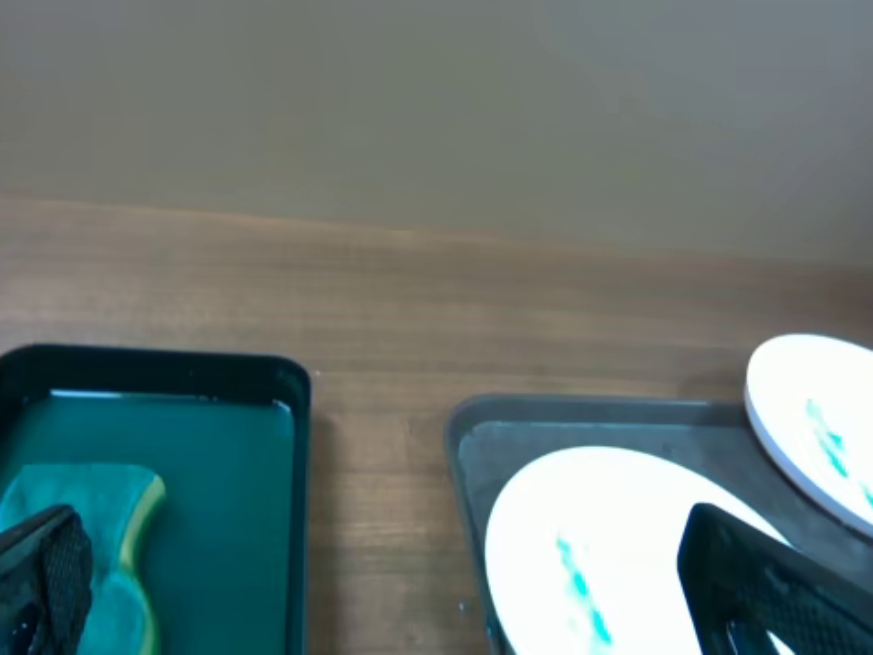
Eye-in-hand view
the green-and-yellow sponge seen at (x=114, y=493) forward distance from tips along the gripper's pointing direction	0.155 metres
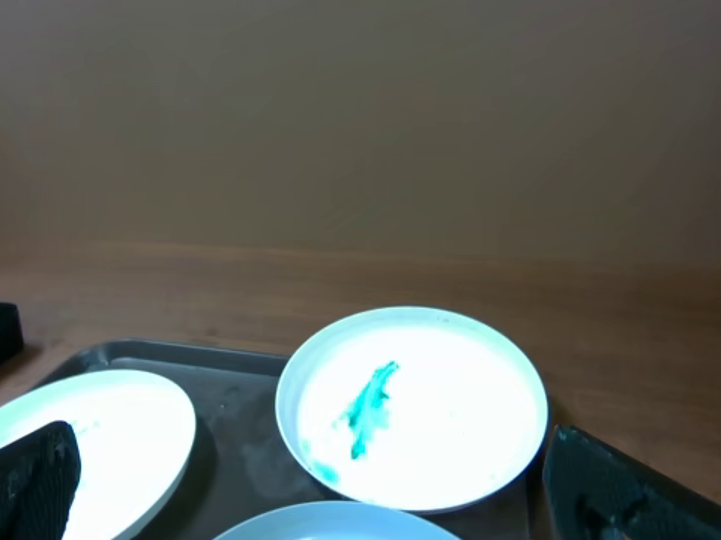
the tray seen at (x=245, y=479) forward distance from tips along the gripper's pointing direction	0.162 metres
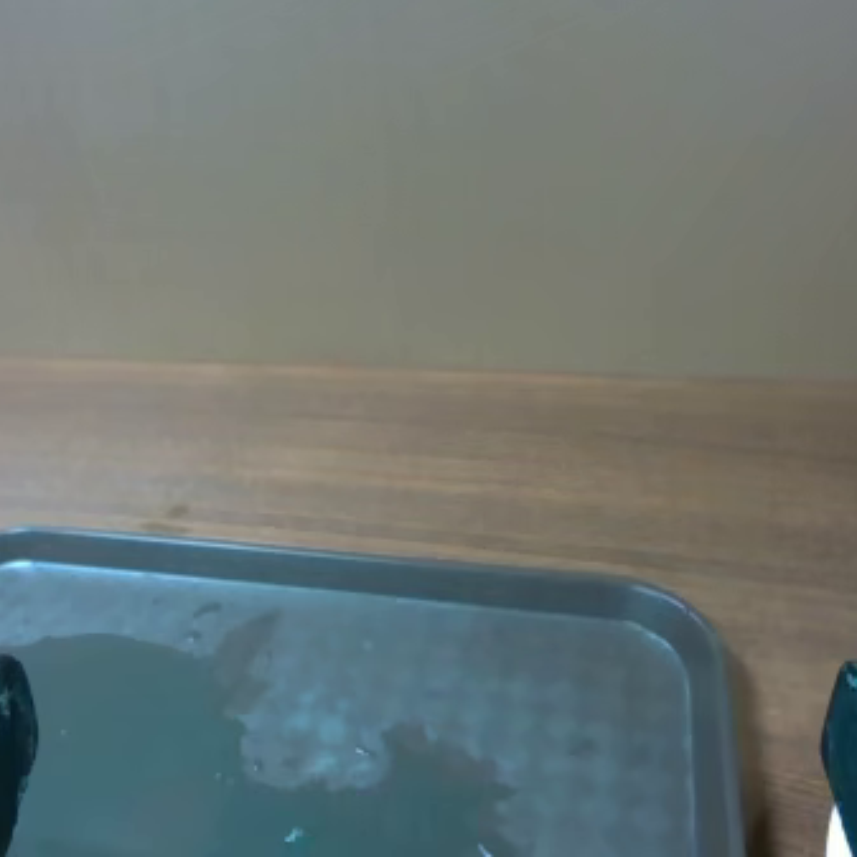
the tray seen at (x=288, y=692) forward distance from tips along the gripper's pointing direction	0.192 metres
